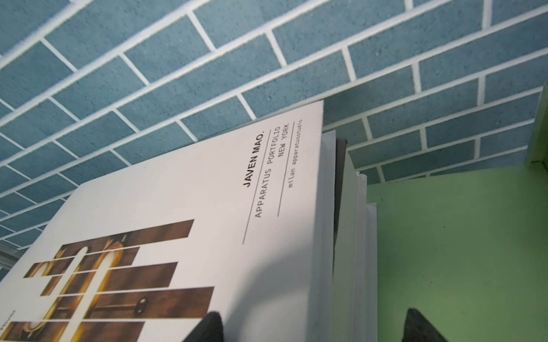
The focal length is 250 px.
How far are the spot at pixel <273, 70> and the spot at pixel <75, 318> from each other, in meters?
roughly 0.246 metres
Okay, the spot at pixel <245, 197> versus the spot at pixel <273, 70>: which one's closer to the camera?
the spot at pixel <245, 197>
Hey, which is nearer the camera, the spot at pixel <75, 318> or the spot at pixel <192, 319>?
the spot at pixel <192, 319>
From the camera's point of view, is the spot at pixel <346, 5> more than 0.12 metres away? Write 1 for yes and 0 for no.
1
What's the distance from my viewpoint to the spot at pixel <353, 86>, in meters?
roughly 0.274 metres
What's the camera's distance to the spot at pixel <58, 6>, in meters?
roughly 0.270 metres
